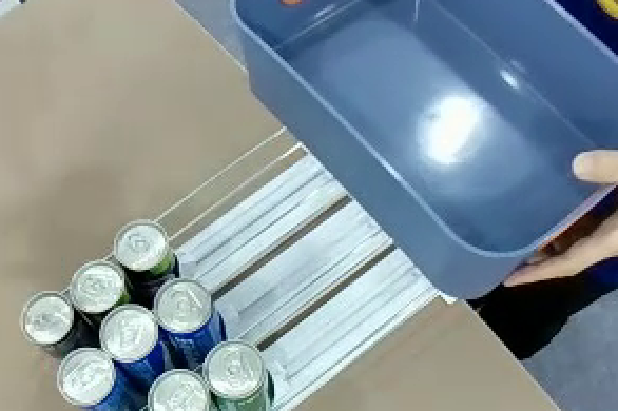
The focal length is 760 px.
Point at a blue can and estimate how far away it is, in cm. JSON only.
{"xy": [190, 321], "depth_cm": 64.8}
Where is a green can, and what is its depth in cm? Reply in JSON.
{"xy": [237, 374], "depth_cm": 63.0}
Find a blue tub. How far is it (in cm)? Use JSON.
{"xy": [448, 91], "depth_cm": 57.9}
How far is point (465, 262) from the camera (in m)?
0.457
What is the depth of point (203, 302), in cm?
65.4
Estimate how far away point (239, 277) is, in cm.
80.5
